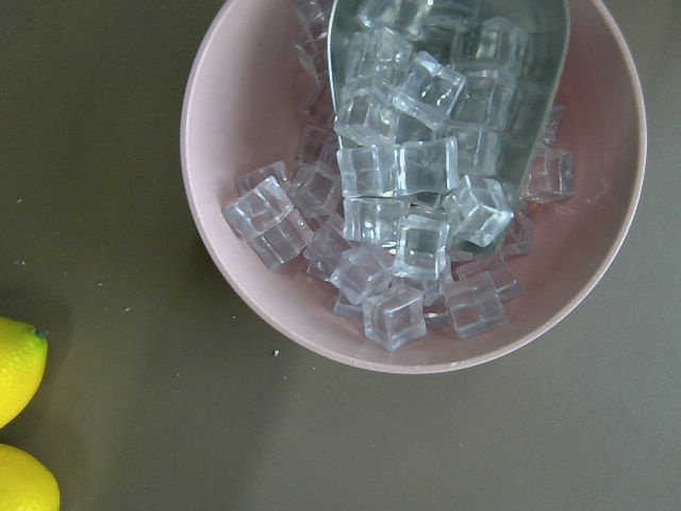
[request] Which sits in front relative to the camera, the metal scoop seen at [533, 64] or the surface at [28, 248]?
[reply] metal scoop seen at [533, 64]
[request] Is distance camera to the surface at [4, 339] smaller than 7 inches? Answer yes or no.
[reply] No.
[request] Does the surface at [168, 225] appear closer to the camera than the surface at [255, 132] in this picture? Answer yes or no.
[reply] No.
[request] So how far away from us is the surface at [137, 248] in this picture? I need it in inches. Digits only.
[reply] 12.4
